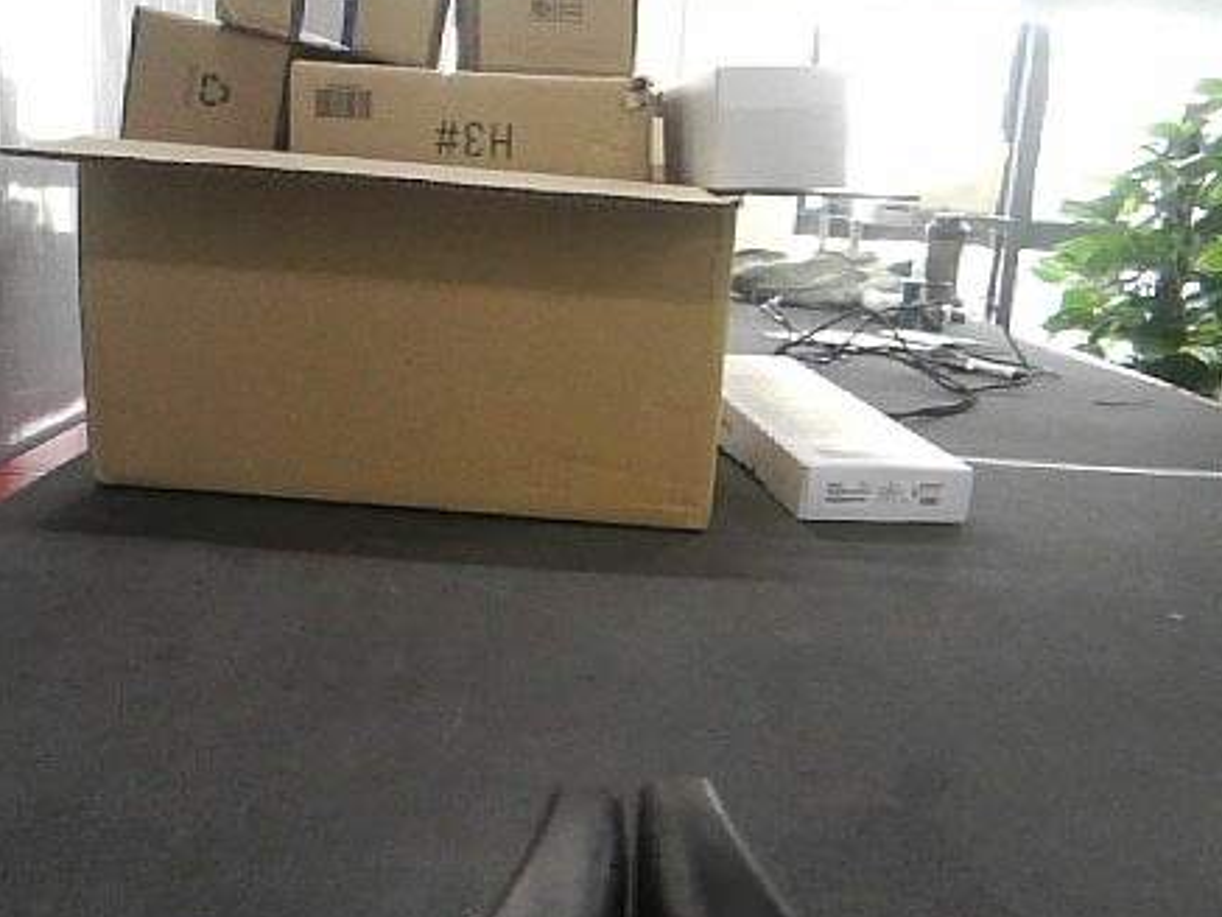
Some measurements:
From one end to the other, the large cardboard box at <401, 342> is roughly 0.44 m.
Out of the large cardboard box at <401, 342> and the flat white box at <845, 440>, closest to the camera is the large cardboard box.
